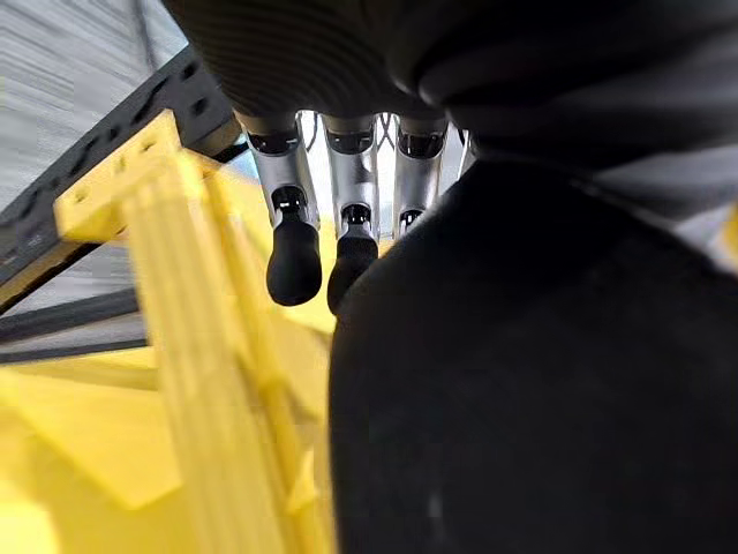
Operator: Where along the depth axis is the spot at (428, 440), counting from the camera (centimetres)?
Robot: ~5.1 centimetres
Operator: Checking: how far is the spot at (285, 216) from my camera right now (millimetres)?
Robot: ~132 millimetres
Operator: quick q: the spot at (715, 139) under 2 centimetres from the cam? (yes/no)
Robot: no
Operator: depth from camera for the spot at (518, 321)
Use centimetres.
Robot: ~5.2 centimetres
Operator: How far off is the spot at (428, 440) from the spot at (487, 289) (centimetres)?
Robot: ~2.4 centimetres
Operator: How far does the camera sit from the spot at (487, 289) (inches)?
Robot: ~2.2 inches
